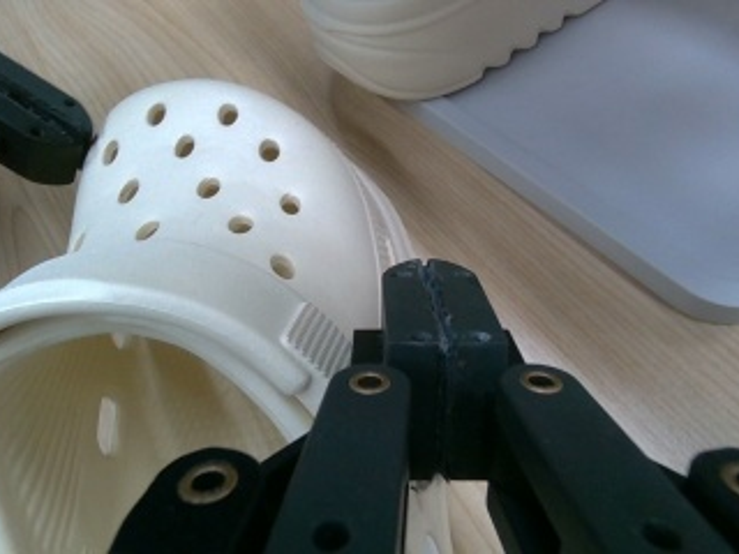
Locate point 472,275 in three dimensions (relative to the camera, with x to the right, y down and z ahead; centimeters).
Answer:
(2.1, 0.0, 10.2)

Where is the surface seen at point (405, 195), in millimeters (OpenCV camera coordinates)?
(15, -34, 210)

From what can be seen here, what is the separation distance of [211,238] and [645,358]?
0.450 feet

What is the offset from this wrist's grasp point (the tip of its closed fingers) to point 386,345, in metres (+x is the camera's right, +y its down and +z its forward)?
(-0.009, 0.004, -0.033)

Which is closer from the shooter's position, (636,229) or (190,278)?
(190,278)

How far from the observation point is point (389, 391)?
0.07 metres

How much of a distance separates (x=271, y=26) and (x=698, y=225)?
0.784 ft

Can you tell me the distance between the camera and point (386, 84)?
20.7 cm

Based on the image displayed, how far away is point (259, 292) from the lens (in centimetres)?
9.2

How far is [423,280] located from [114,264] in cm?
5.7

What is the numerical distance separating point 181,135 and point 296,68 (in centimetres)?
12.8

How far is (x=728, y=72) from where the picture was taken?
0.19 meters

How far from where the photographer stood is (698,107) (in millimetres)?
189

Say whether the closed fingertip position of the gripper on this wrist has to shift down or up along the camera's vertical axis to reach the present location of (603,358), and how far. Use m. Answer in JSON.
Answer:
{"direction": "down", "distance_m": 0.020}

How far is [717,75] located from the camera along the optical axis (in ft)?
0.64

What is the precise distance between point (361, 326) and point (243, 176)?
5.4 cm

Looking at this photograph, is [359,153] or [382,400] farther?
[359,153]

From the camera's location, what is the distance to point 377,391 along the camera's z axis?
69mm

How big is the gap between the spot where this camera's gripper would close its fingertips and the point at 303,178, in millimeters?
58

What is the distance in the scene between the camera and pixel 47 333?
0.09m

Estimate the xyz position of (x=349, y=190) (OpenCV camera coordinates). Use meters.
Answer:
(-0.006, -0.028, 0.161)

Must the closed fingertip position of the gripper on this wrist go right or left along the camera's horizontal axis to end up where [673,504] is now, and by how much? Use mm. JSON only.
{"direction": "right", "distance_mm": 18}

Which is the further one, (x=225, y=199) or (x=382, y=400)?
(x=225, y=199)

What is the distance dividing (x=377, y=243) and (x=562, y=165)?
0.272 ft

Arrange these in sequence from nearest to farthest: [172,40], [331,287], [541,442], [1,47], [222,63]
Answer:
[541,442] → [331,287] → [222,63] → [172,40] → [1,47]

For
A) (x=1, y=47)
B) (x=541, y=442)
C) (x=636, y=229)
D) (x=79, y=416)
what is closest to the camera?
(x=541, y=442)

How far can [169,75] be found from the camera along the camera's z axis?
28.2 centimetres
